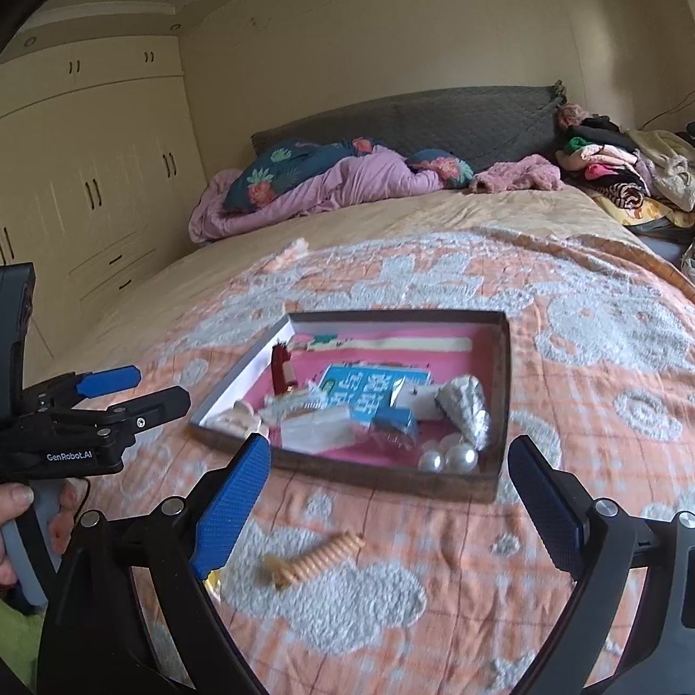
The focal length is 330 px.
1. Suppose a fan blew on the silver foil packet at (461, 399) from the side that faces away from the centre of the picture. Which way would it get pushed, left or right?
left
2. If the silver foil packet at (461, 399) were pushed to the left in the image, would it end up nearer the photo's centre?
yes
